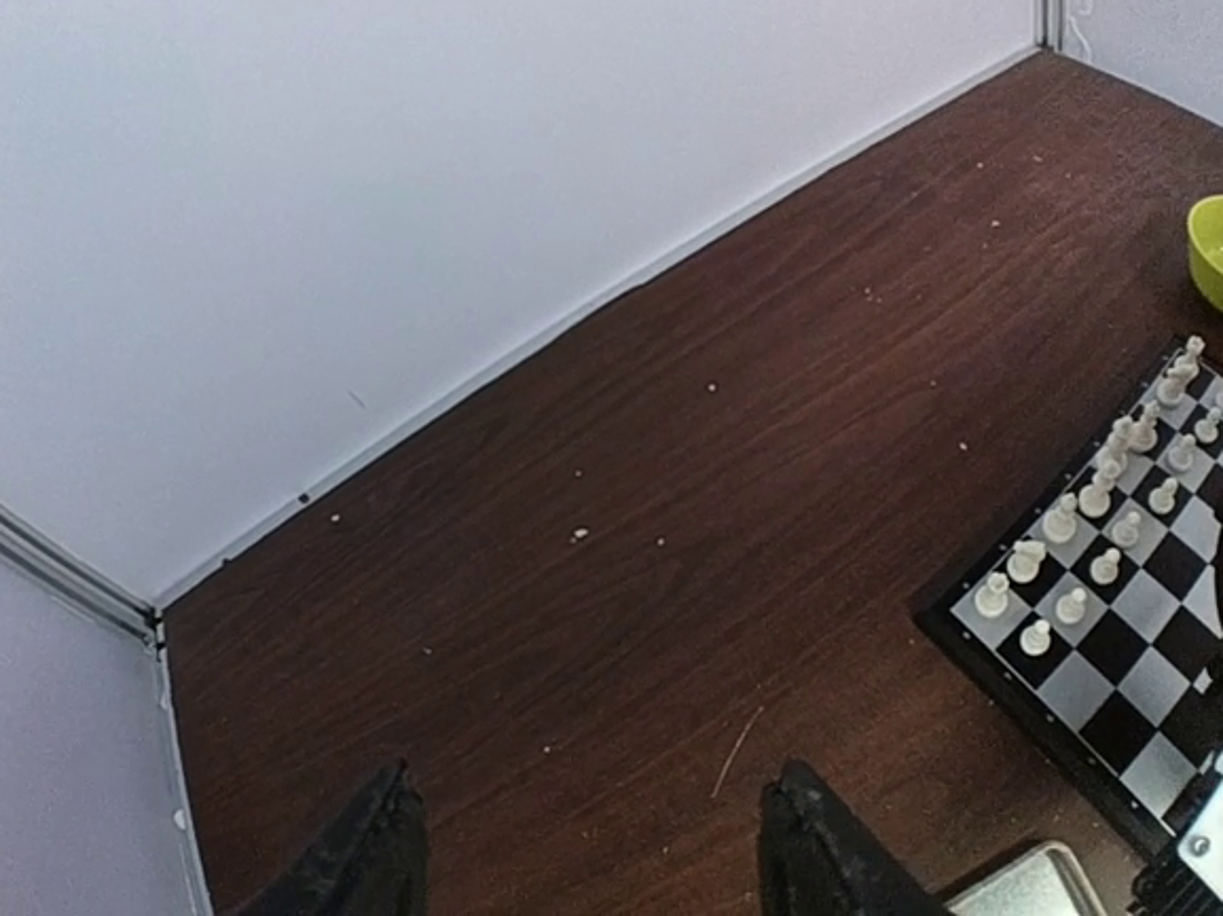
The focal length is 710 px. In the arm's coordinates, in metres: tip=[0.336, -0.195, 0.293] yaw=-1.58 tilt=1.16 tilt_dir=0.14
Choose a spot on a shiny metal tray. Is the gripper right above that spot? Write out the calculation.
Shiny metal tray: at (1044, 883)
Where the gripper would land: (776, 888)
Error right in the image ≈ 0.132 m
Error up in the image ≈ -0.024 m
Image right, in the arm's axes = (cos(yaw), sin(yaw)) = (cos(-1.58), sin(-1.58)) = (-0.009, -1.000)
Image up, in the arm's axes = (-sin(yaw), cos(yaw)) = (1.000, -0.009)
Move = error right · image right + error up · image up = 0.132 · (-0.009, -1.000) + (-0.024) · (1.000, -0.009) = (-0.025, -0.132) m
New position = tip + move = (0.336, -0.195) + (-0.025, -0.132) = (0.311, -0.327) m
Distance to move = √((-0.025)² + (-0.132)²) = 0.134 m
Lined up (within 0.02 m)? 0.134 ≥ 0.02, so no
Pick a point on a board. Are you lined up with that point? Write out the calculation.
Board: at (1109, 703)
Where the gripper would land: (776, 888)
Error right in the image ≈ 0.182 m
Error up in the image ≈ 0.055 m
Image right, in the arm's axes = (cos(yaw), sin(yaw)) = (cos(-1.58), sin(-1.58)) = (-0.009, -1.000)
Image up, in the arm's axes = (-sin(yaw), cos(yaw)) = (1.000, -0.009)
Move = error right · image right + error up · image up = 0.182 · (-0.009, -1.000) + 0.055 · (1.000, -0.009) = (0.053, -0.182) m
New position = tip + move = (0.336, -0.195) + (0.053, -0.182) = (0.389, -0.377) m
Distance to move = √(0.053² + (-0.182)²) = 0.190 m
Lined up (within 0.02 m)? 0.190 ≥ 0.02, so no
